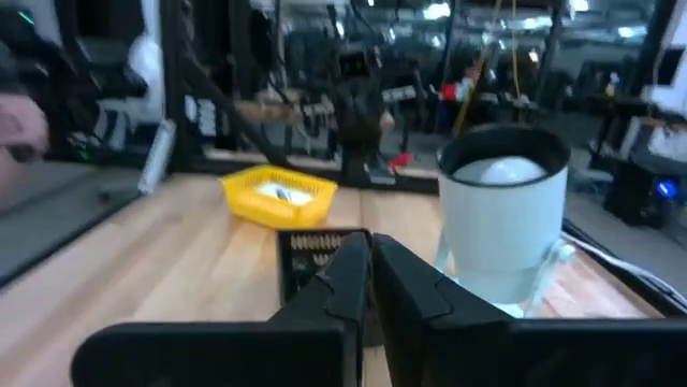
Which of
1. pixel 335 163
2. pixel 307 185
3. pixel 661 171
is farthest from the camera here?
pixel 661 171

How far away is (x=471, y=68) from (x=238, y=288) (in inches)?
144.35

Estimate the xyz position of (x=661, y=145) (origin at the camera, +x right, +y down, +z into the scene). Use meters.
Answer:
(2.664, -0.404, 2.881)

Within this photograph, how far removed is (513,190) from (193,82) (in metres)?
0.616

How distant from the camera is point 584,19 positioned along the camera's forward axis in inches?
130.70

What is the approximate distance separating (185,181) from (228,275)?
1.118 ft

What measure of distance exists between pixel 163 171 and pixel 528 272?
0.664 metres

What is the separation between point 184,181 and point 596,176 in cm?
371.2

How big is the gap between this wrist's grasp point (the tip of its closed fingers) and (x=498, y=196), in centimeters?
19.3

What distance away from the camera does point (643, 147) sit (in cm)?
300.9

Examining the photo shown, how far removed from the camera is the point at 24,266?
0.383 metres

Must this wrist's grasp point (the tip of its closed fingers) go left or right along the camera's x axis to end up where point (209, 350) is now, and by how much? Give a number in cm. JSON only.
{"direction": "left", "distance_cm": 2.4}

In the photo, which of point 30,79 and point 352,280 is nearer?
point 352,280

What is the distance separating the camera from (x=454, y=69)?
3497 mm

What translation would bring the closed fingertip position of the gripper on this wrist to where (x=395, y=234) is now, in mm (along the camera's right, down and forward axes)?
(72, 44, 431)

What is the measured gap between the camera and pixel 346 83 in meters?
0.526

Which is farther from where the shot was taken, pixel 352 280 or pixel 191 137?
pixel 191 137

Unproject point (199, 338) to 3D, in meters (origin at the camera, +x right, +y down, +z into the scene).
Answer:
(-0.014, 0.014, 0.035)

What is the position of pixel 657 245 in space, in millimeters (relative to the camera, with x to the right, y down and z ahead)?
(2124, 346, 2328)

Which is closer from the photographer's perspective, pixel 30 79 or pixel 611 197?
pixel 30 79

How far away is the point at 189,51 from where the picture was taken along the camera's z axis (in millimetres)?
632

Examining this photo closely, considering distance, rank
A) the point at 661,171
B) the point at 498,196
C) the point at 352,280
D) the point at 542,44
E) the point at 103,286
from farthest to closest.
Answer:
the point at 542,44 > the point at 661,171 > the point at 103,286 > the point at 498,196 > the point at 352,280

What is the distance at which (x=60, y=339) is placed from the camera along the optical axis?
0.298 m

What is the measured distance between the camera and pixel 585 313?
15.76 inches

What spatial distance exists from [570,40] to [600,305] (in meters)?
3.898

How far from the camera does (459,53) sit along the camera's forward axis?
135.50 inches

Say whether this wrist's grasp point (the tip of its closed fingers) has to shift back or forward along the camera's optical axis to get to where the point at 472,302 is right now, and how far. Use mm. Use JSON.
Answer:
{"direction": "back", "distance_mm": 46}
